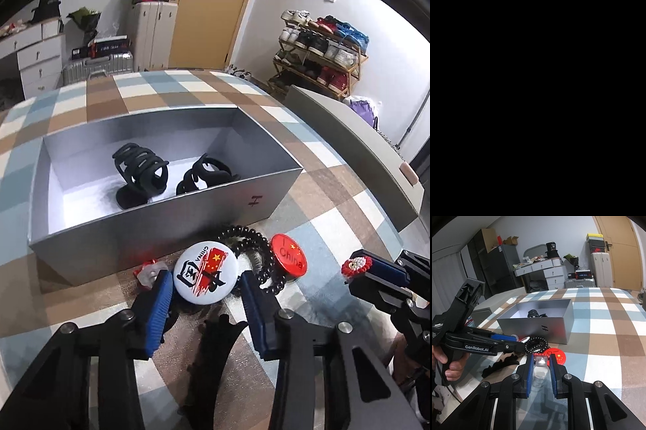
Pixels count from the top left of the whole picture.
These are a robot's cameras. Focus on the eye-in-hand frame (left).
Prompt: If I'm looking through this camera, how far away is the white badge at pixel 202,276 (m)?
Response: 0.118 m.

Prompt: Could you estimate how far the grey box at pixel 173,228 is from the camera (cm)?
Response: 11.8 cm.

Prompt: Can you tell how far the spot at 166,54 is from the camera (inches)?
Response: 46.0 in.

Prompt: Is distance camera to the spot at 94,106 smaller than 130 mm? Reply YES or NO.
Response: NO.

